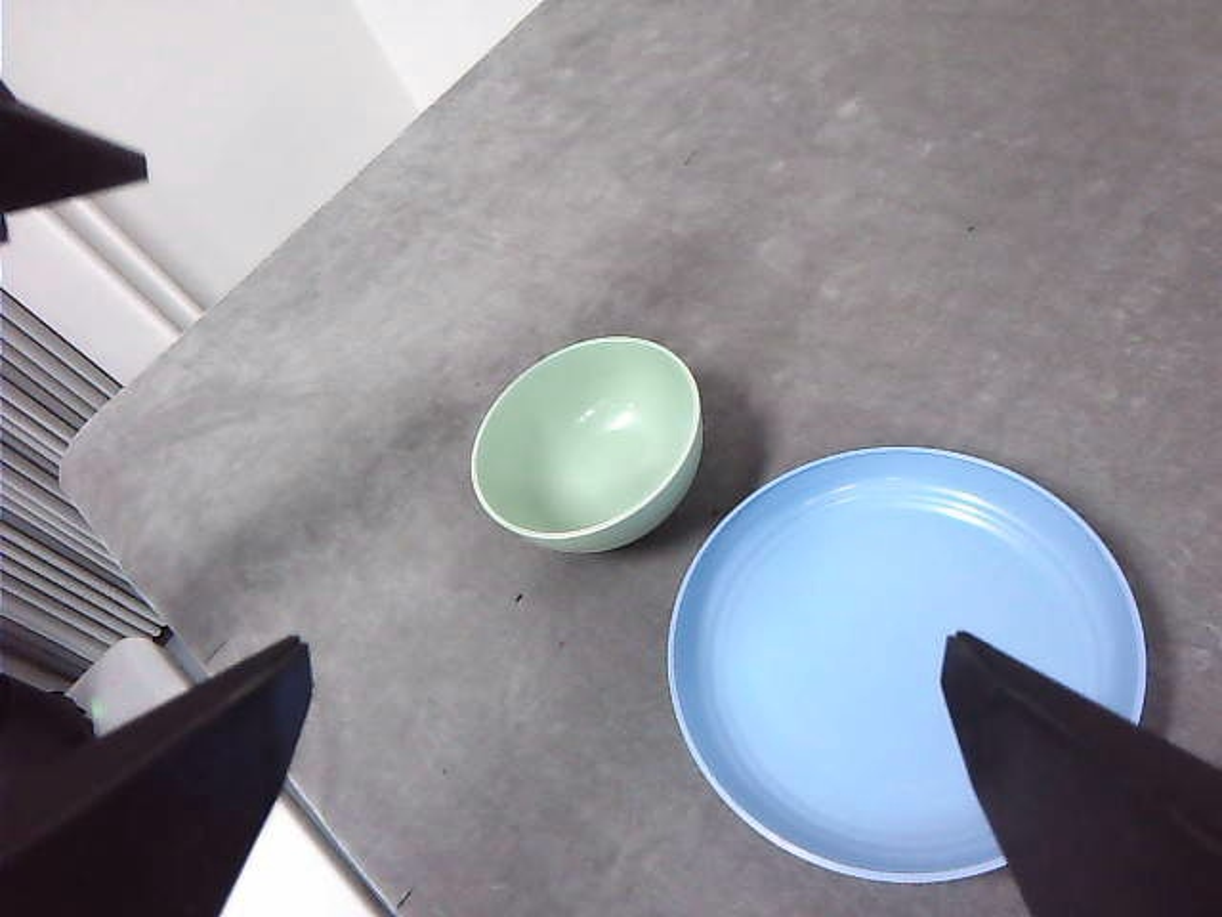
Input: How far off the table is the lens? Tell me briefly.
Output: The camera is at 39.5cm.
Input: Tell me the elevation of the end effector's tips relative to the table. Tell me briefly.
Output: The tips are 28.4cm up.
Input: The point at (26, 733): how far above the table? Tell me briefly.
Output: Its height is 4.3cm.
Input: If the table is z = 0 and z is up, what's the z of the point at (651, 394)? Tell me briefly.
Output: It's 2.2cm up.
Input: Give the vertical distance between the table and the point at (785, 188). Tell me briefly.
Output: Its height is 0.0cm.
